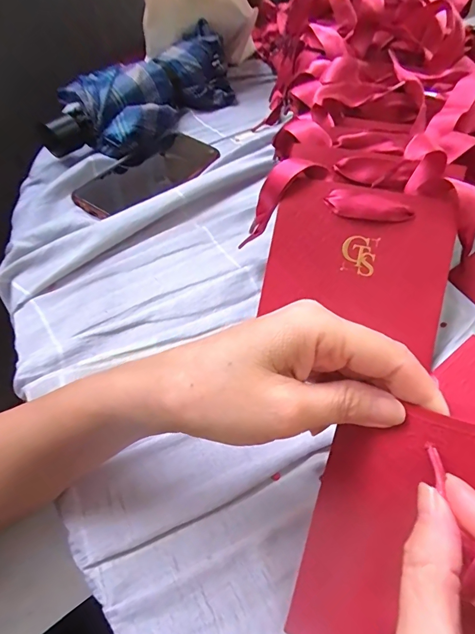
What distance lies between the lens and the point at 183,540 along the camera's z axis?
228mm

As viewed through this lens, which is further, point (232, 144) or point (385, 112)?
point (232, 144)

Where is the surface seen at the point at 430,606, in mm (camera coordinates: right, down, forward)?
(65, 98, 129)

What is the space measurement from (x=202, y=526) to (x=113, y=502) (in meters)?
0.057

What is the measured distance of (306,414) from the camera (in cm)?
15.0

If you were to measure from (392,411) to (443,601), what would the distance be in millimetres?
65

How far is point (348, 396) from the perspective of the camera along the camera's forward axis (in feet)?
0.527

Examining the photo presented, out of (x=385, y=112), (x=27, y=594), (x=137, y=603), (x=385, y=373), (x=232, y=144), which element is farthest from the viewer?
(x=27, y=594)

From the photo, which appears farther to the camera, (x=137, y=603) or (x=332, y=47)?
(x=332, y=47)

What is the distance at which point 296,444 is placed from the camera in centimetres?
25.9

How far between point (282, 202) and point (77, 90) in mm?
271

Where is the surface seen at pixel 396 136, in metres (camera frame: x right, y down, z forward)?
(0.137, -0.155, 0.328)

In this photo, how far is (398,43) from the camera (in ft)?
1.171

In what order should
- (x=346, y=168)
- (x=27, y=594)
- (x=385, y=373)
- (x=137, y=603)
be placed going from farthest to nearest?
(x=27, y=594), (x=346, y=168), (x=137, y=603), (x=385, y=373)

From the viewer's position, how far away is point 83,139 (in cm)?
42.5

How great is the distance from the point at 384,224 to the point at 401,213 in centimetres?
1.5

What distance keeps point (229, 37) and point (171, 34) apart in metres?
0.086

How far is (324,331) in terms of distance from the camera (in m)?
0.151

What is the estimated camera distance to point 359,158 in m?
0.304

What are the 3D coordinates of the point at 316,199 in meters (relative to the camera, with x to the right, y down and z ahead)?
(0.063, -0.093, 0.302)

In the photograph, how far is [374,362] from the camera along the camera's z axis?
0.510ft

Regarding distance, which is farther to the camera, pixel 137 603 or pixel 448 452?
pixel 137 603

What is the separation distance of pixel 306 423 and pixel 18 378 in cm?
22.5
